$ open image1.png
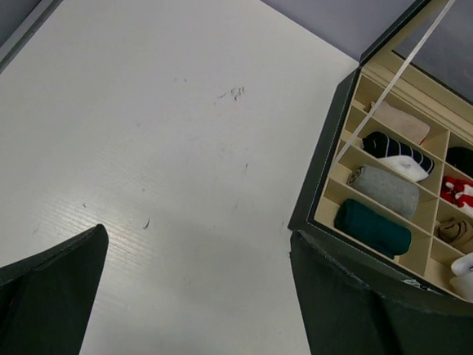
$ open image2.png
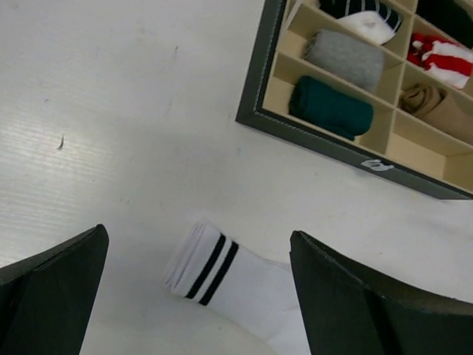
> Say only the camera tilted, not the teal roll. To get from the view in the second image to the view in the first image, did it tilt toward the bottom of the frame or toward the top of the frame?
Toward the top of the frame
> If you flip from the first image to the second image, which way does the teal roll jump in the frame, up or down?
Up
